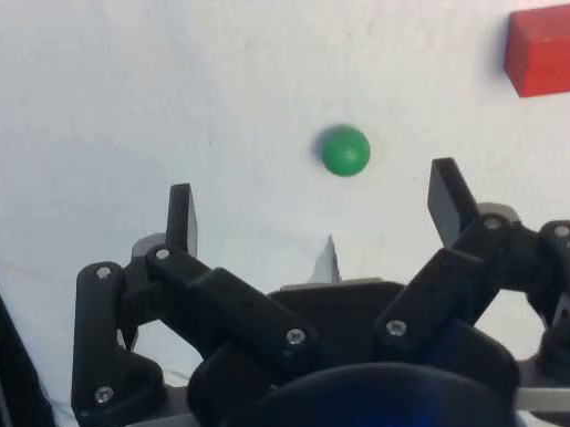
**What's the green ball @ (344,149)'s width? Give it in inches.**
Best guess: 1.6 inches.

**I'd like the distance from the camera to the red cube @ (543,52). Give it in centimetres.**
It's roughly 50.1 centimetres from the lens.

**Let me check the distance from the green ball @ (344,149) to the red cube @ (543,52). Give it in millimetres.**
Around 165 millimetres.

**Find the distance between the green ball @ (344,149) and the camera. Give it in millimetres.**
Estimated at 583 millimetres.

